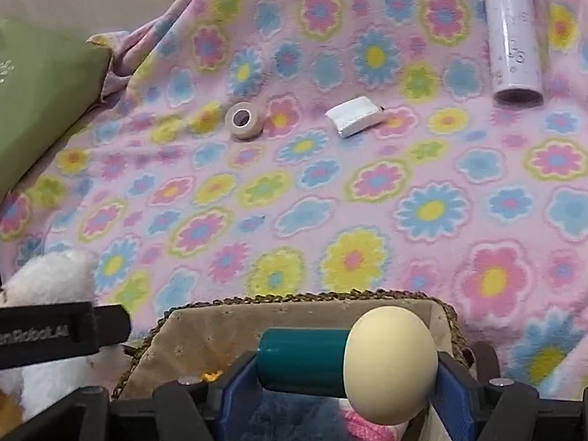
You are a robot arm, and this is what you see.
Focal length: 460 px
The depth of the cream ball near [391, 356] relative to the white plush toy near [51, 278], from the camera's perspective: closer.
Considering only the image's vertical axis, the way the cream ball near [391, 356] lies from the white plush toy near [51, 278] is down.
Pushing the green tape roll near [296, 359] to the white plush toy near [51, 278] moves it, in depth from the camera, farther
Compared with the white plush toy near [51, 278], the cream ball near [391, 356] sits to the right in the photo.
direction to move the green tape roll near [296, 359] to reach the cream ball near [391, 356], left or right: right
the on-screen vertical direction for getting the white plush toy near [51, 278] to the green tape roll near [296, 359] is down
